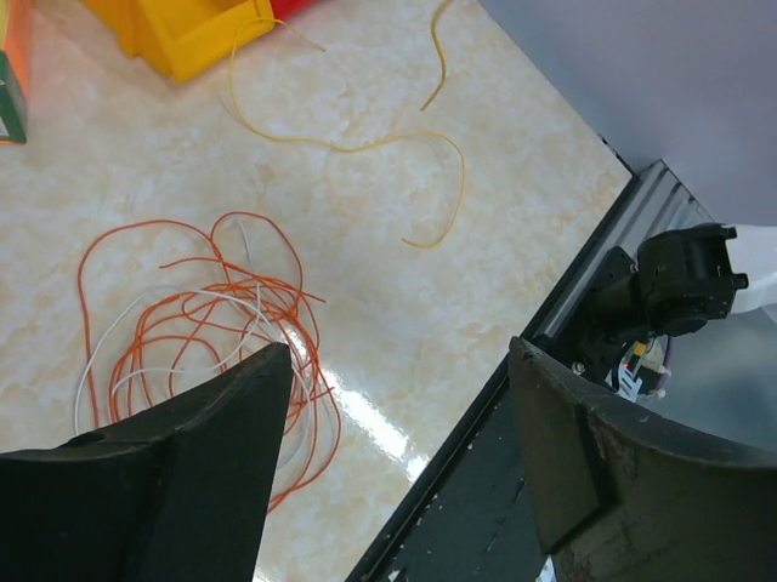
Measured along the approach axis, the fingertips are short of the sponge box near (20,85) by 24.0 centimetres.
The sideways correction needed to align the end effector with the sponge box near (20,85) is 26.7 centimetres to the left.
